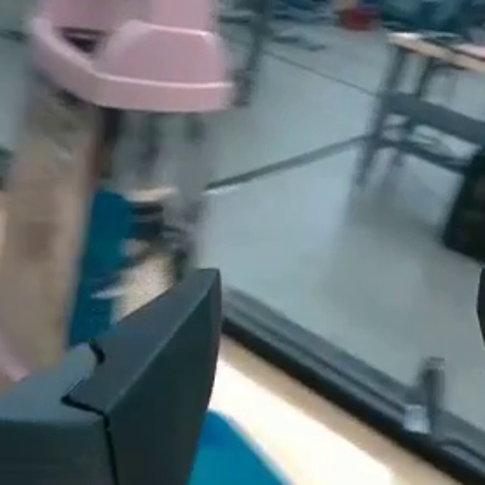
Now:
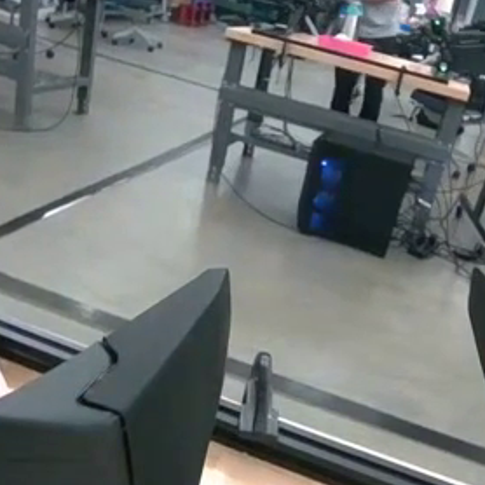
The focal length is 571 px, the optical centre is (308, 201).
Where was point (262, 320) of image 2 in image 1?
[394, 328]
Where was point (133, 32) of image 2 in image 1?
[297, 31]
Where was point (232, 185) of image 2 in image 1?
[378, 190]
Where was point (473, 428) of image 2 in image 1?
out of view
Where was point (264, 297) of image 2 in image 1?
[398, 306]
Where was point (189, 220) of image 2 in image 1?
[333, 219]
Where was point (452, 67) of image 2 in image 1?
out of view
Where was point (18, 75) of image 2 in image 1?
hidden
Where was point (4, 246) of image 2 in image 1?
hidden
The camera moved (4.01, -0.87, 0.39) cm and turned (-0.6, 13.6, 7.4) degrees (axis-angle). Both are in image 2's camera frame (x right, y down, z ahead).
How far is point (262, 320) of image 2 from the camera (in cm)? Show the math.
In image 1: (394, 328)
Lens distortion: small
Corrected for the turn = (394, 328) rotated by (0.6, -13.6, -7.4) degrees = (273, 317)
Shift in x = 273 - 262 = 11 px
Pixels from centre = 273 - 308 = -35 px
Depth = (focal length * move right - pixels from centre * move ahead) / shift = (571 * 4.01 - (-35) * 0.39) / 11 = (2289.71 - (-13.65)) / 11 = 2303.36 / 11 = 209.4 cm
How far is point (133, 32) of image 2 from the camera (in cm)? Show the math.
In image 1: (297, 31)
Lens distortion: small
Corrected for the turn = (297, 31) rotated by (0.6, -13.6, -7.4) degrees = (135, 30)
Shift in x = 135 - 133 = 2 px, too small to triangulate
Depth: about 516.5 cm
